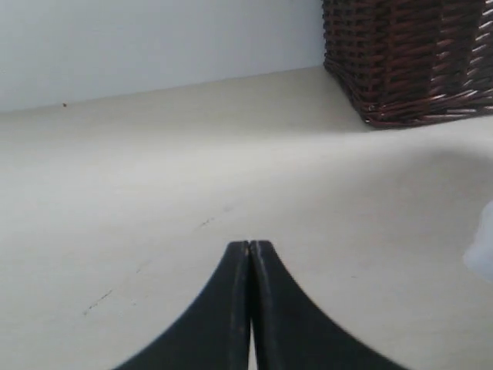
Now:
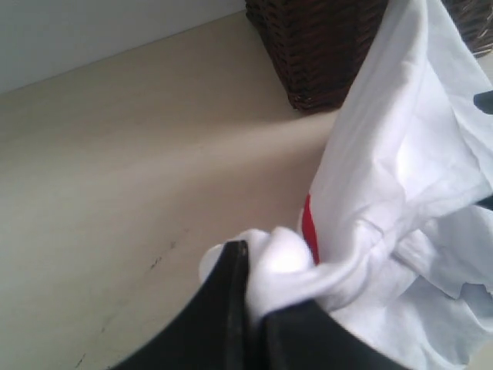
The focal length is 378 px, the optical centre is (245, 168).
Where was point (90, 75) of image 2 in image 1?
[177, 95]
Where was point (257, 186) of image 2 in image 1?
[322, 175]
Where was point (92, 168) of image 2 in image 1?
[162, 151]
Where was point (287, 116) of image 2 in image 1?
[357, 130]
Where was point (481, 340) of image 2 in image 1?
out of view
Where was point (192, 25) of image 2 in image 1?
[273, 71]
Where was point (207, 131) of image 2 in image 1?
[276, 135]
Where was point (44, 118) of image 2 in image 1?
[129, 118]
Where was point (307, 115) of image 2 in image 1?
[378, 130]
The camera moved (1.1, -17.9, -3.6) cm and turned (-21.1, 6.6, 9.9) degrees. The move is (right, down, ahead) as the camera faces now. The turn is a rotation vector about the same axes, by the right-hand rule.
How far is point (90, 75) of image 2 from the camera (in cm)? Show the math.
Match in image 1: (177, 95)
Lens distortion: small
With the camera's turn undone = (177, 95) rotated by (21.1, -6.6, -9.9) degrees = (89, -53)
Disparity in y = -53 - 75 = -128 px
Pixels from centre = -53 - 168 = -221 px
Depth = (focal length × move down - pixels from centre × move ahead) / disparity = (378 × (-17.9) - (-221) × (-3.6)) / (-128) = (-6766.2 - 795.6) / (-128) = -7561.8 / (-128) = 59.1 cm
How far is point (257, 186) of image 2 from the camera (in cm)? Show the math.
Match in image 1: (322, 175)
Lens distortion: small
With the camera's turn undone = (322, 175) rotated by (21.1, -6.6, -9.9) degrees = (268, 21)
Disparity in y = 21 - 186 = -165 px
Pixels from centre = 21 - 168 = -147 px
Depth = (focal length × move down - pixels from centre × move ahead) / disparity = (378 × (-17.9) - (-147) × (-3.6)) / (-165) = (-6766.2 - 529.2) / (-165) = -7295.4 / (-165) = 44.2 cm
